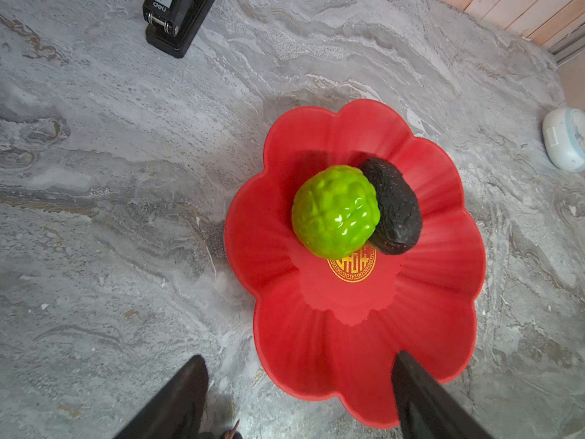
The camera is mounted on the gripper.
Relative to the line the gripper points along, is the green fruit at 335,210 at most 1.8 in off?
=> Yep
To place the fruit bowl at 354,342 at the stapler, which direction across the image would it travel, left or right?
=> Left
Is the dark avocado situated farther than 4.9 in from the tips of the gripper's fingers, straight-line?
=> Yep
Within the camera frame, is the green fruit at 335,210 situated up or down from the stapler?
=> Down
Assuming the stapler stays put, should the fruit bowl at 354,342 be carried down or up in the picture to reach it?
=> Up
